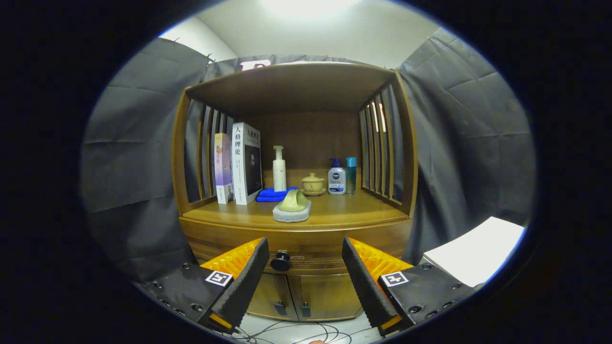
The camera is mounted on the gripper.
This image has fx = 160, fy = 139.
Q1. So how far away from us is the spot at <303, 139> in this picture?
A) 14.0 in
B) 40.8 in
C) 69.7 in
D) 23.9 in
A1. D

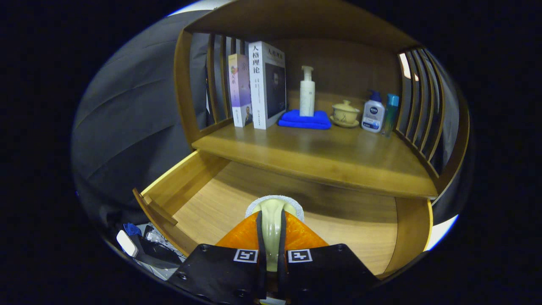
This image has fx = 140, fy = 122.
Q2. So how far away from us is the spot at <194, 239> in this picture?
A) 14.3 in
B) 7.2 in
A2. B

